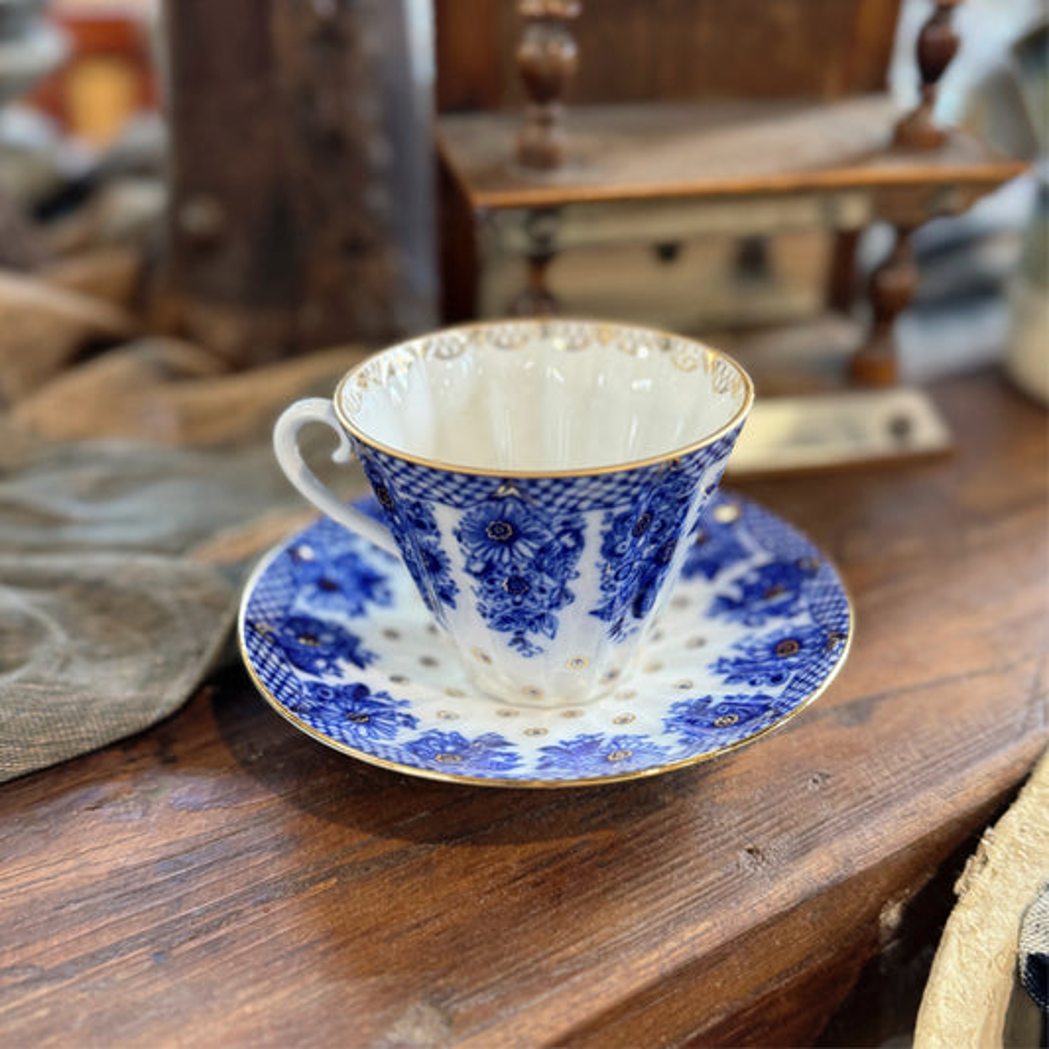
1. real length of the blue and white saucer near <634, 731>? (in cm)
About 14.6 centimetres.
